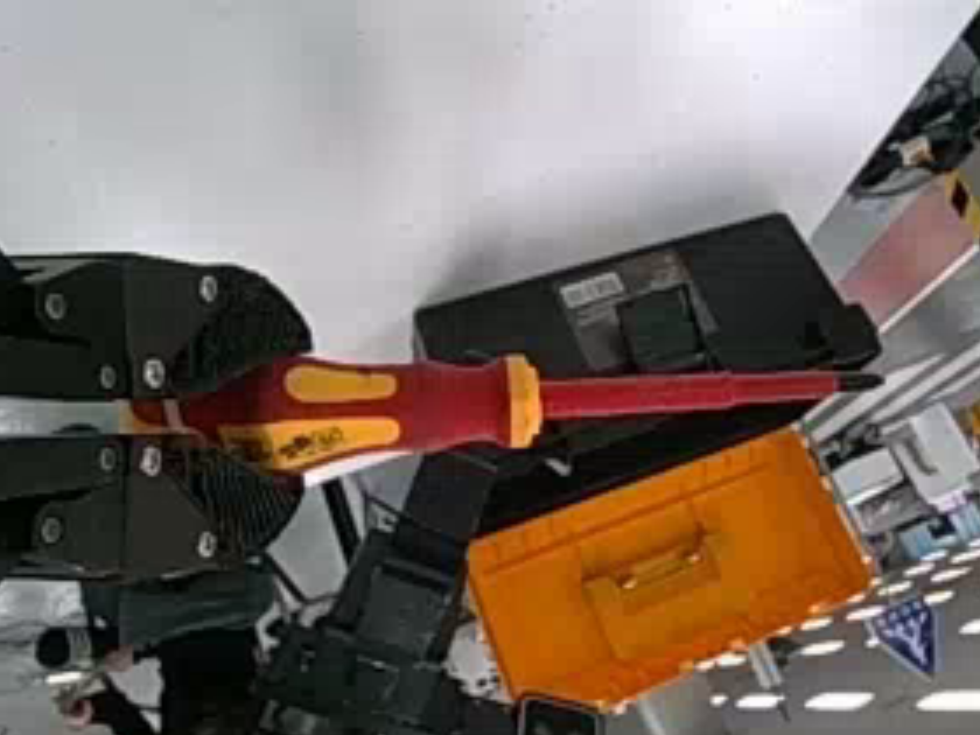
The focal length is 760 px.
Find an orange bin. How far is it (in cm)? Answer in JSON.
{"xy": [635, 586], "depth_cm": 71.5}
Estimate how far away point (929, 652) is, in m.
4.797
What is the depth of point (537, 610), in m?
0.698
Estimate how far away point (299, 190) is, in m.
0.401
